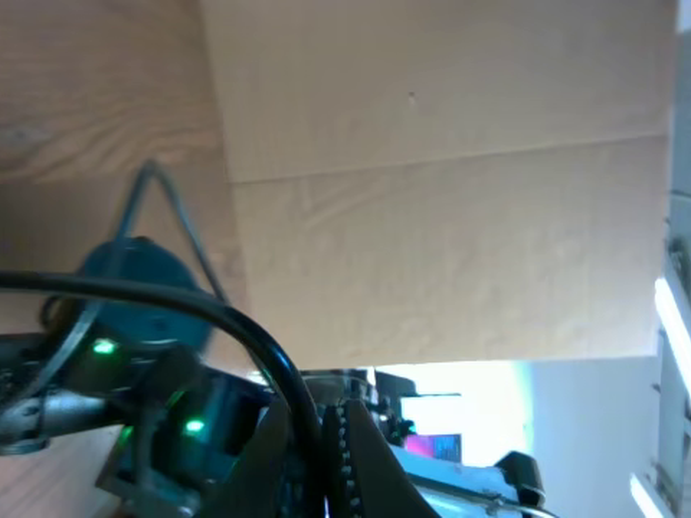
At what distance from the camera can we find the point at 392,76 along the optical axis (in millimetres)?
827

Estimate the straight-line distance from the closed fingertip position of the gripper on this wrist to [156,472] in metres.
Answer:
0.18

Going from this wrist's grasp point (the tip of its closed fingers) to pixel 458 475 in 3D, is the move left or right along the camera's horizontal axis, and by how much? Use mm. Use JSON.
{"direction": "right", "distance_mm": 79}

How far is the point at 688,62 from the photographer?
2683mm

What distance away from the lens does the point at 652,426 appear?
3.24 m

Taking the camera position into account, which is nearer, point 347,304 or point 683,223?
point 347,304

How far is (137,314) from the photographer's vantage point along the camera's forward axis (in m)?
0.20

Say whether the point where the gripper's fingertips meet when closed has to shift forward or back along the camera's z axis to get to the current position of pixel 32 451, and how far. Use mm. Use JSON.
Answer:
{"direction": "forward", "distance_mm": 136}

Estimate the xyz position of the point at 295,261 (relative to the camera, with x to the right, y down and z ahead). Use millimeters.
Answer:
(-102, 4, 951)

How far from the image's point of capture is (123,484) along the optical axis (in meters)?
0.23

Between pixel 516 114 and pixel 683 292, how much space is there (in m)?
2.64

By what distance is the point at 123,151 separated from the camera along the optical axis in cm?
57.2

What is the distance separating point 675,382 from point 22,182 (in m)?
3.65

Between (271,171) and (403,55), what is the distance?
319 millimetres

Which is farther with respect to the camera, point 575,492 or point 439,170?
point 575,492

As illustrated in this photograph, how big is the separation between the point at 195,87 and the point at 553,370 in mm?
3124

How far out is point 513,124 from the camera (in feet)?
2.69

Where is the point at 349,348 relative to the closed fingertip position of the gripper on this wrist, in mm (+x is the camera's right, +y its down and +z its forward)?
(13, 156, 894)

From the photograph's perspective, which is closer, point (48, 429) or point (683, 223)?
point (48, 429)

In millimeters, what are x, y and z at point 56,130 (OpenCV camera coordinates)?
(-297, -133, 461)

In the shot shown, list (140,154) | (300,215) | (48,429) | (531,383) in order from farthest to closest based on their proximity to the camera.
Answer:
(531,383) → (300,215) → (140,154) → (48,429)

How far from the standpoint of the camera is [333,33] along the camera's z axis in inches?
32.31

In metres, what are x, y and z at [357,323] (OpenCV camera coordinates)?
(0.024, 0.132, 0.969)

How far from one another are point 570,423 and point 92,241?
3546 mm

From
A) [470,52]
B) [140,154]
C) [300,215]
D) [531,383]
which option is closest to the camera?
[140,154]

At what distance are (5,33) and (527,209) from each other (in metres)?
0.79

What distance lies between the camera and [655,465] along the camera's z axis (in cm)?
329.0
